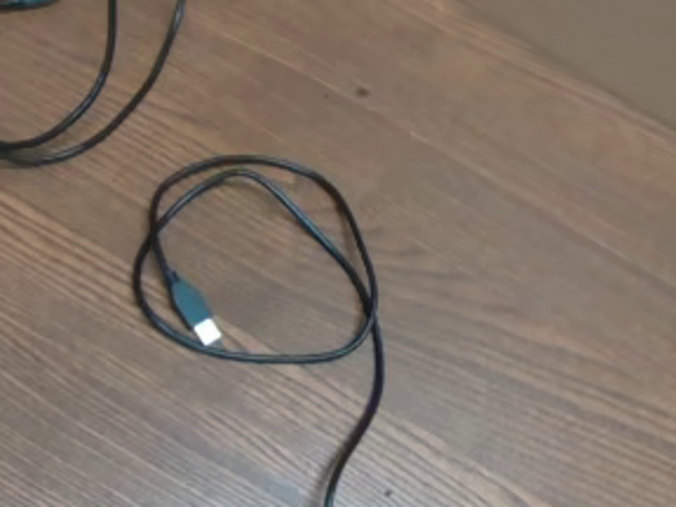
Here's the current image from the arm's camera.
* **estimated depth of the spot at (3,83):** 19.7 inches.
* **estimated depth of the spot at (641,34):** 24.8 inches.
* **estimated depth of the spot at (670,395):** 20.9 inches.
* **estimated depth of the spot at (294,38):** 23.5 inches.
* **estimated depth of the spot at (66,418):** 16.0 inches.
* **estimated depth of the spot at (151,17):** 22.3 inches.
